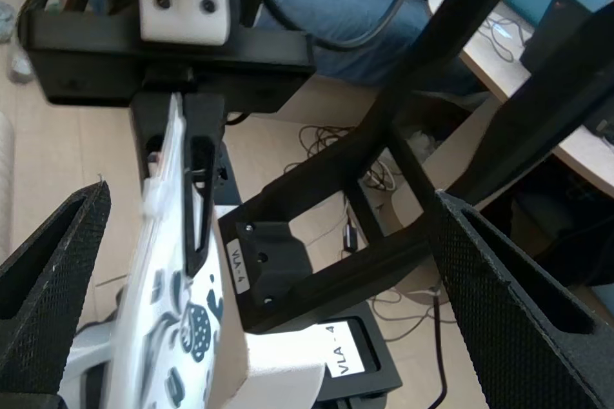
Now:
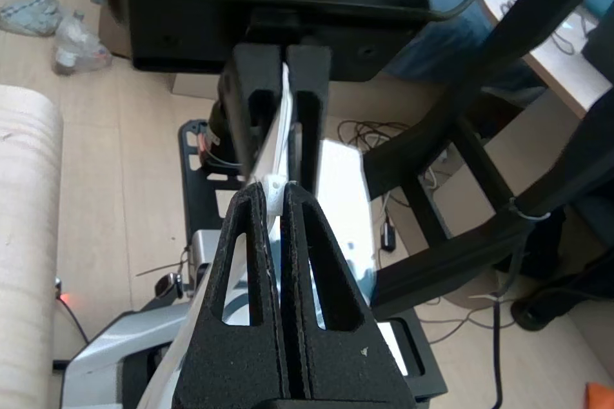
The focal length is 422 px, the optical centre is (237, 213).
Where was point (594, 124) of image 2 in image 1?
[497, 130]
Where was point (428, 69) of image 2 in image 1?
[383, 76]
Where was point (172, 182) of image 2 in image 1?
[135, 190]
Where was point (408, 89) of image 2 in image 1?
[365, 95]
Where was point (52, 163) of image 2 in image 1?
[2, 174]
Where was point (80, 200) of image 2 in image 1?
[40, 210]
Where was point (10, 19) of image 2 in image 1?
out of view
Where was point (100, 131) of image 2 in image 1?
[59, 140]
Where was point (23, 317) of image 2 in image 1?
out of view
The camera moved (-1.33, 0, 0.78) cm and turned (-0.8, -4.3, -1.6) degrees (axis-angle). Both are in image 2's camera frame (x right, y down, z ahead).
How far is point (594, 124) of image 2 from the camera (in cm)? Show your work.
Same point in image 1: (497, 130)
Lens distortion: small
Without the rotation = (497, 130) rotated by (0.8, 4.3, 1.6) degrees = (546, 128)
Shift in x = 546 − 594 = -48 px
Pixels from centre = 546 − 237 = 309 px
Depth = (focal length × move right − pixels from centre × move ahead) / shift = (422 × (-1.33) − 309 × 0.78) / (-48) = (-561.26 − 241.02) / (-48) = -802.28 / (-48) = 16.7 cm
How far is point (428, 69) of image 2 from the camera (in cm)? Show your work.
Same point in image 1: (383, 76)
Lens distortion: small
Without the rotation = (383, 76) rotated by (0.8, 4.3, 1.6) degrees = (424, 70)
Shift in x = 424 − 428 = -4 px, too small to triangulate
Depth ≈ 161.9 cm
